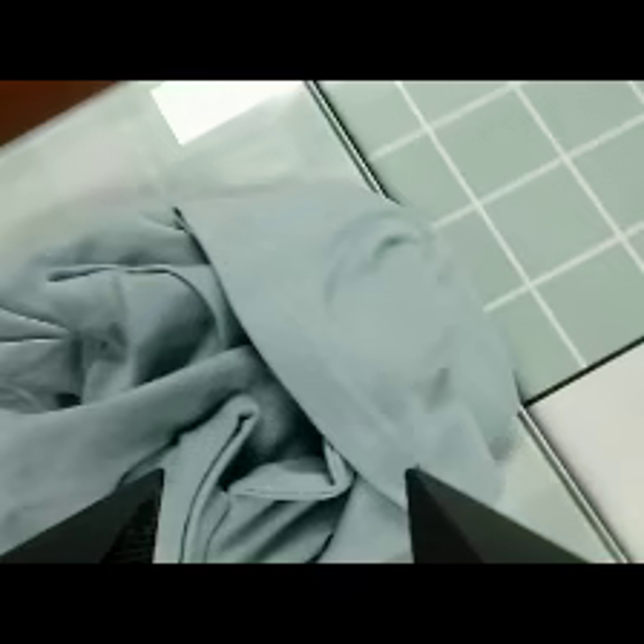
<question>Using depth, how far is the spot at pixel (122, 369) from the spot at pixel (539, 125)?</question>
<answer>27.3 centimeters</answer>
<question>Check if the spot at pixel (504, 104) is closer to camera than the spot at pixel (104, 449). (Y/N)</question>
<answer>N</answer>
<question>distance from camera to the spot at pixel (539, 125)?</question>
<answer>38.1 centimeters</answer>
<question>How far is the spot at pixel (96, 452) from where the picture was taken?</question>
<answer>33.0 centimeters</answer>
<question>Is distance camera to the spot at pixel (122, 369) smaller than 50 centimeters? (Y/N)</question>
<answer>Y</answer>
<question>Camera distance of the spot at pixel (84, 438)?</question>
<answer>32.8 centimeters</answer>
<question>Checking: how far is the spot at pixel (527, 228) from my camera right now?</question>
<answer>36.9 centimeters</answer>
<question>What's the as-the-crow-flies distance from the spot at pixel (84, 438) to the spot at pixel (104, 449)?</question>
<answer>1.1 centimeters</answer>
